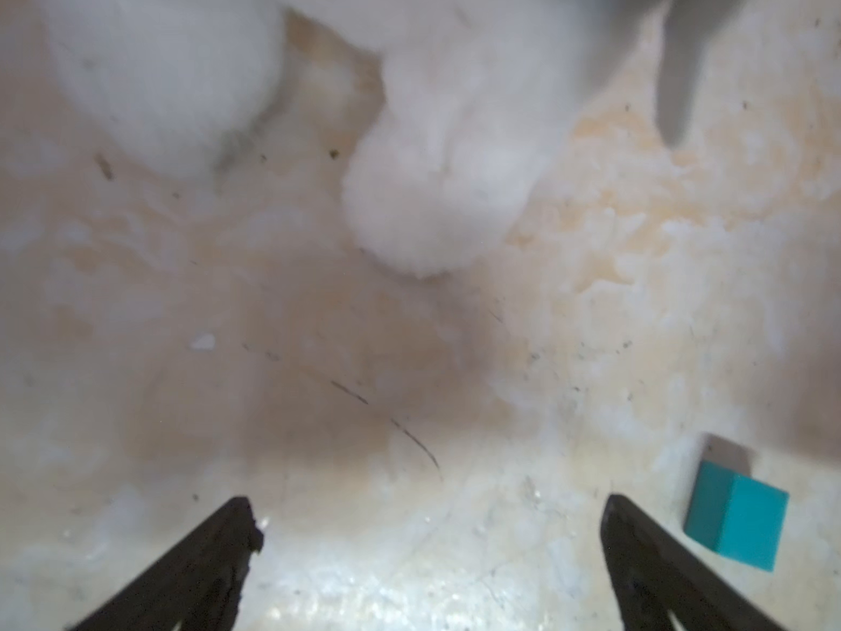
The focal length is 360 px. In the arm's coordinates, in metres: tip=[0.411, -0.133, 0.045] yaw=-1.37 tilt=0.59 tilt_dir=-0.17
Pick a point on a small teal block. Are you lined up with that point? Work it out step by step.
Small teal block: pixel (737, 510)
Spot straight below the gripper: (402, 472)
Offset right in the picture ≈ 0.128 m
Offset up in the picture ≈ -0.019 m
Picture right, in the arm's axes = (cos(yaw), sin(yaw)) = (cos(-1.37), sin(-1.37)) = (0.199, -0.980)
Picture up, in the arm's axes = (-sin(yaw), cos(yaw)) = (0.980, 0.199)
Move = offset right × picture right + offset up × picture up = 0.128 × (0.199, -0.980) + (-0.019) × (0.980, 0.199) = (0.007, -0.129) m
Goal = tip + move = (0.411, -0.133) + (0.007, -0.129) = (0.418, -0.262) m
Distance to move = √(0.007² + (-0.129)²) = 0.129 m
Lined up (within 0.02 m)? 0.129 ≥ 0.02, so no
